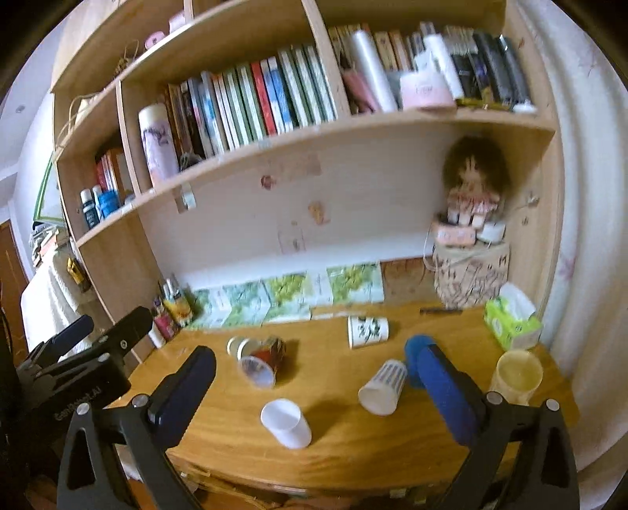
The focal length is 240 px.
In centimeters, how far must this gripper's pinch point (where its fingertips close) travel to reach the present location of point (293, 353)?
47.1

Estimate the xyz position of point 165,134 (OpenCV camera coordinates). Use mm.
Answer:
(-291, -273, 334)

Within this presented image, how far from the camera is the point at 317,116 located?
0.385 meters

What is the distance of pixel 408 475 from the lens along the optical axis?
0.255m

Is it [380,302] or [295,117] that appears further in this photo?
[380,302]

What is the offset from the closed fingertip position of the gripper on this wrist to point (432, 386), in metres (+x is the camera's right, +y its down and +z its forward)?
(0.052, 0.014, -0.033)

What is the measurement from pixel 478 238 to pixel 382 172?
296 millimetres

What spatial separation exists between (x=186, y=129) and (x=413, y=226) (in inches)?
24.20

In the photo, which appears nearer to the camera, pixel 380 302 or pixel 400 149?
pixel 400 149

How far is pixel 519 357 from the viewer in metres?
0.298

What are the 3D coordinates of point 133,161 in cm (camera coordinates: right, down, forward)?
(-35.2, -22.2, 32.1)

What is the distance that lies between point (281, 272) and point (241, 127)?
1.435 ft

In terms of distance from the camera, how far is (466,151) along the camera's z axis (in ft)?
1.451

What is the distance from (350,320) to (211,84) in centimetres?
61.1

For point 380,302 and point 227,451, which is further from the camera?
point 380,302

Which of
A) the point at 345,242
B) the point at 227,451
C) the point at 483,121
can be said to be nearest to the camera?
the point at 483,121

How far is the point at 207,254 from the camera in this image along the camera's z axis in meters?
0.741

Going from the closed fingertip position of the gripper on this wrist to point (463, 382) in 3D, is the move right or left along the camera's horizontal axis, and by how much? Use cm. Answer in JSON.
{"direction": "right", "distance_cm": 5.6}

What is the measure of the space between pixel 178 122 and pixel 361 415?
2.309ft

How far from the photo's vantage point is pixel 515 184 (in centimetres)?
38.3

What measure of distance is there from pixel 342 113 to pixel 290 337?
53.2 centimetres

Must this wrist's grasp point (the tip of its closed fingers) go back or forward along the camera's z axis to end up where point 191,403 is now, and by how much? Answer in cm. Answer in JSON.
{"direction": "back", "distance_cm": 4.8}

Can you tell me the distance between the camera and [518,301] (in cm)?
37.4

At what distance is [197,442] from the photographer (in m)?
0.367

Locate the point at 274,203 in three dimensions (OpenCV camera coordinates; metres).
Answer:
(-0.120, -0.202, 0.637)

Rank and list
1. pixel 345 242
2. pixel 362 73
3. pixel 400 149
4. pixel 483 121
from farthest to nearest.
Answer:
pixel 345 242 → pixel 400 149 → pixel 362 73 → pixel 483 121

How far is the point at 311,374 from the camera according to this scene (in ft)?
1.639
